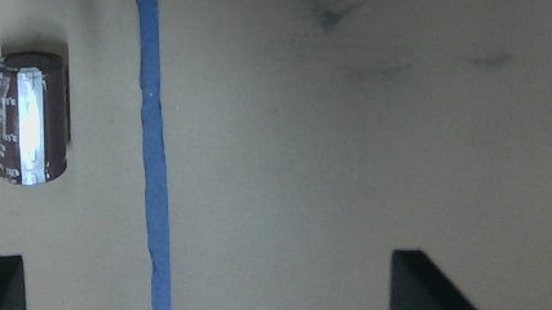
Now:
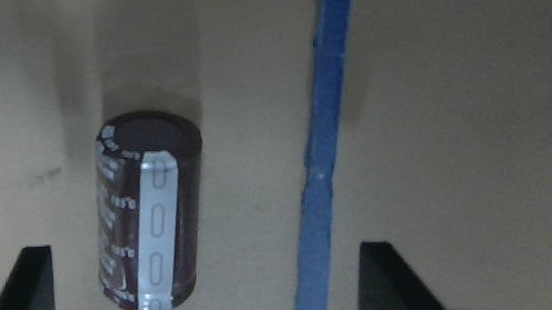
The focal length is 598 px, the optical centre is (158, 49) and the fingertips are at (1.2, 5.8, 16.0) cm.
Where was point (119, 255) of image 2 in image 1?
[7, 140]
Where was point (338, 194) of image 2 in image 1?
[164, 108]
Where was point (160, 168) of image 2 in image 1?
[30, 76]
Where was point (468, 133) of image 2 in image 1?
[244, 59]
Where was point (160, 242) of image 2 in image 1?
[34, 129]
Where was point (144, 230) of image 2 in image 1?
[22, 120]
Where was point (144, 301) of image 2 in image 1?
[25, 175]
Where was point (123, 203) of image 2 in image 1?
[7, 101]
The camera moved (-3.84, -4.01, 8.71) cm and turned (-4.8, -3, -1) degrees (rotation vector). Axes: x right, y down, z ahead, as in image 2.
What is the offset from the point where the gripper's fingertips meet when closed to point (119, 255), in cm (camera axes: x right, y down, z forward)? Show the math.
Match in image 1: (7, 140)
Lens distortion: small
Without the rotation = (7, 140) rotated by (4.8, 3, 1) degrees = (40, 86)
Shift in y = 86 - 255 = -169 px
Pixels from centre = 86 - 49 = 37 px
Depth = (focal length * move down - pixels from centre * move ahead) / shift = (598 * (-4.01) - 37 * 8.71) / (-169) = (-2397.98 - 322.27) / (-169) = -2720.25 / (-169) = 16.1 cm
Right of the camera = (x - centre x) * depth / focal length = (119 - 158) * 16.1 / 598 = -1.1 cm
Down from the camera = (y - centre y) * depth / focal length = (255 - 49) * 16.1 / 598 = 5.5 cm
Offset = (right, down, depth) - fingertips = (-1.1, 5.5, 16.1) - (1.2, 5.8, 16.0) = (-2.3, -0.3, 0.1) cm
Between the fingers? maybe
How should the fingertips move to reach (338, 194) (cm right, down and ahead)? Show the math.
Match in image 1: (164, 108)
Lens distortion: small
Without the rotation = (164, 108) rotated by (4.8, 3, 1) degrees = (195, 58)
Shift in x = 195 - 338 = -143 px
Pixels from centre = 195 - 158 = 37 px
Depth = (focal length * move right - pixels from centre * move ahead) / shift = (598 * (-3.84) - 37 * 8.71) / (-143) = (-2296.32 - 322.27) / (-143) = -2618.59 / (-143) = 18.3 cm
Right of the camera = (x - centre x) * depth / focal length = (338 - 158) * 18.3 / 598 = 5.5 cm
Down from the camera = (y - centre y) * depth / focal length = (194 - 49) * 18.3 / 598 = 4.4 cm
Offset = (right, down, depth) - fingertips = (5.5, 4.4, 18.3) - (1.2, 5.8, 16.0) = (4.3, -1.4, 2.3) cm
Between the fingers? no
